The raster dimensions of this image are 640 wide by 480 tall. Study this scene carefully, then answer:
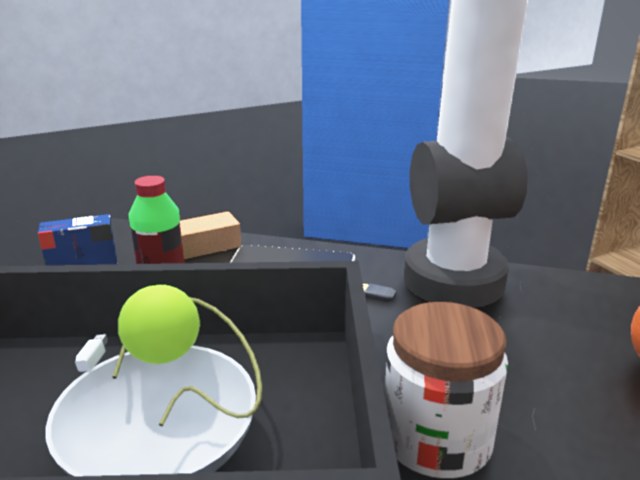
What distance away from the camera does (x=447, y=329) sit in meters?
0.42

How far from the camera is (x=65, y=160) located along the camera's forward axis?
9.493 ft

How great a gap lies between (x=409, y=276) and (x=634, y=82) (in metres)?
0.89

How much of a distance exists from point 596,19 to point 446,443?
17.940ft

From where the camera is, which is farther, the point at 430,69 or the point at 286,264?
the point at 430,69

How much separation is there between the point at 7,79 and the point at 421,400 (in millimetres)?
3350

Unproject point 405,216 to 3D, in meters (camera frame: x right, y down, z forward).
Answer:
(0.288, -0.079, 2.015)

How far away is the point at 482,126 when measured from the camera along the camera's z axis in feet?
1.82

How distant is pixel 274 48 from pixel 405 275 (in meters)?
3.35

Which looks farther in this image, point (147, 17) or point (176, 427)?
point (147, 17)

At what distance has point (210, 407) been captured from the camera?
1.557ft

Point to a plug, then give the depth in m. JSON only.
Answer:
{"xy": [379, 292], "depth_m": 0.642}

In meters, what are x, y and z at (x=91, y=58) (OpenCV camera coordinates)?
(-1.251, -0.993, 3.278)

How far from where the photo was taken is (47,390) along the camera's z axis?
508 millimetres

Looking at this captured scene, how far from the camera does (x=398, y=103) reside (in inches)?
73.05

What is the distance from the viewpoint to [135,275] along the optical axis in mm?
548

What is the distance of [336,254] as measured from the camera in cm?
71.7

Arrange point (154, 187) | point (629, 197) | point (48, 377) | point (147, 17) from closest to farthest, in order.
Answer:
point (48, 377)
point (154, 187)
point (629, 197)
point (147, 17)
